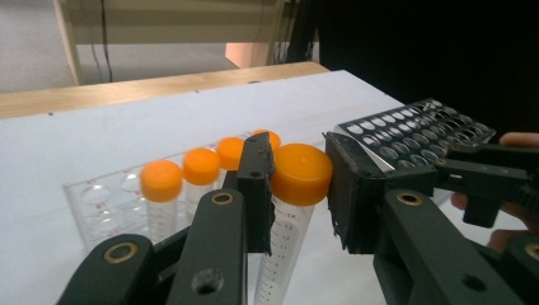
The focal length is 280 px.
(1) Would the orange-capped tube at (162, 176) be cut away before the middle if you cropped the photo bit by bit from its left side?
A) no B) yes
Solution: B)
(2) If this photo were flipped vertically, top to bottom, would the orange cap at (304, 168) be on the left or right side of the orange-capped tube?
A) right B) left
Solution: A)
